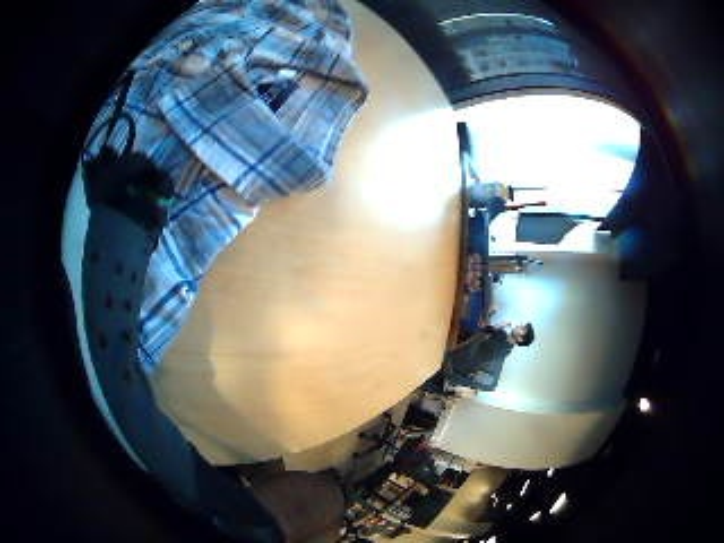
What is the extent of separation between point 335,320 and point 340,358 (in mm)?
33

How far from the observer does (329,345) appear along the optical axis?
10.8 centimetres

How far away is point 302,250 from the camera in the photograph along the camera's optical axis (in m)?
0.09

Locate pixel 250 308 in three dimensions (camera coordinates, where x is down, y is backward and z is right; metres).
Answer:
(0.030, -0.072, -0.056)

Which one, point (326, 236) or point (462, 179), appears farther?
point (462, 179)

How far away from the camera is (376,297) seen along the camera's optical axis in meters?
0.15

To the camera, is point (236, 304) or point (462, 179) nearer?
point (236, 304)

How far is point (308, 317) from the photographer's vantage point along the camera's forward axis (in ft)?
0.32

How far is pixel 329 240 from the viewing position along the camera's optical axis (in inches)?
4.27

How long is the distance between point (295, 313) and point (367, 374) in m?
0.10

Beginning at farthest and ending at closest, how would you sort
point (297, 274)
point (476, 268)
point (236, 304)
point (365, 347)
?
point (476, 268) > point (365, 347) > point (297, 274) > point (236, 304)

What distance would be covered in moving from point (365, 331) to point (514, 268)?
28.73 inches

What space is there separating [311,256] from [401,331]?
0.14 m

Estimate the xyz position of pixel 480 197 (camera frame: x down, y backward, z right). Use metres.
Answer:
(-0.136, -0.414, 0.316)

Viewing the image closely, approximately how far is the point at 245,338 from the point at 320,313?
4.6 cm

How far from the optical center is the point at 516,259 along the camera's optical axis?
555 mm

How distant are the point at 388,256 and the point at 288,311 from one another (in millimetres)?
97

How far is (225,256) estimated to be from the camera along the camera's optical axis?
0.06m

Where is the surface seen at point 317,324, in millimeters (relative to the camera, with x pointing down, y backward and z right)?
(49, -102, -30)

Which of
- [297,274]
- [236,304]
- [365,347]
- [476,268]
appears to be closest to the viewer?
[236,304]

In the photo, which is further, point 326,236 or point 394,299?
point 394,299

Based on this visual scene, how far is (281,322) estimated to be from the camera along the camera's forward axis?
8.4 cm

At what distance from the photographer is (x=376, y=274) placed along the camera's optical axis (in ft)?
0.48
